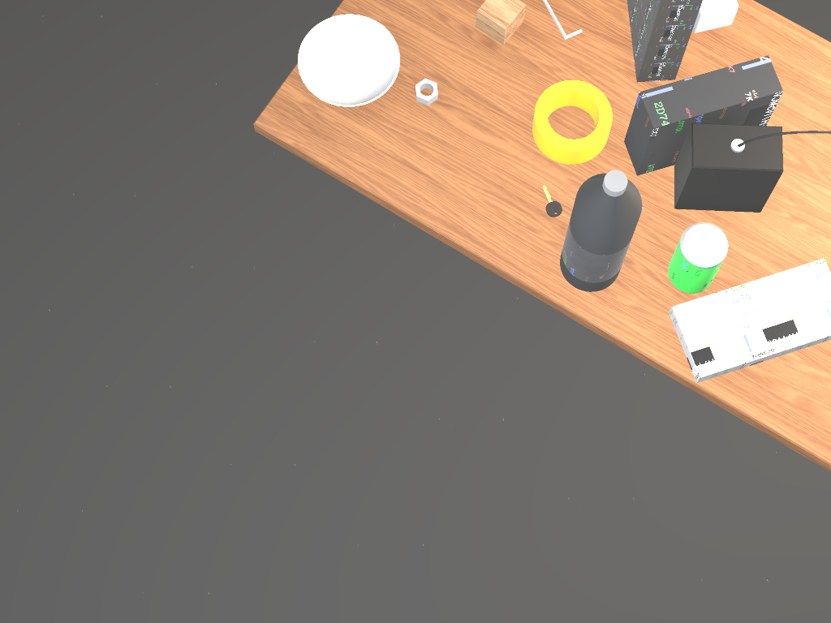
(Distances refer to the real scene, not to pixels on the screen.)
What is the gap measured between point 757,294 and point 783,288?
38 millimetres

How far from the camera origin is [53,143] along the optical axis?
3.146m

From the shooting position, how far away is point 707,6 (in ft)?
8.037

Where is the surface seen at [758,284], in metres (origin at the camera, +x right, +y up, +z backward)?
(0.488, 0.039, -2.348)

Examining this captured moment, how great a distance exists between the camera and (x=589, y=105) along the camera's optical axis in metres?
2.438

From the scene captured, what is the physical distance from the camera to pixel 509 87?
247.3 cm

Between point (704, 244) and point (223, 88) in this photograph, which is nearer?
point (704, 244)

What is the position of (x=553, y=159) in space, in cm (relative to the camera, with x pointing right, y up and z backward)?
(20.3, 22.5, -243.5)

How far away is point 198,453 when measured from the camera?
296.1 centimetres

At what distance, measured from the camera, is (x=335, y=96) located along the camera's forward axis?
2.455 metres

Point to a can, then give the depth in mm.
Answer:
(697,257), 2261 mm

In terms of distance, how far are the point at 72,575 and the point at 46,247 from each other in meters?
0.620

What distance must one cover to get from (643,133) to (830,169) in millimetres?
314

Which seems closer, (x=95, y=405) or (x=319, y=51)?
(x=319, y=51)

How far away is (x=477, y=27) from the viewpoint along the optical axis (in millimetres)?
2502

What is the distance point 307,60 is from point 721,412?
3.440 feet

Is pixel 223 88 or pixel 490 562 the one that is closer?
pixel 490 562

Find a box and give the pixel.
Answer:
(755, 320)

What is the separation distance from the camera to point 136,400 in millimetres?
2991
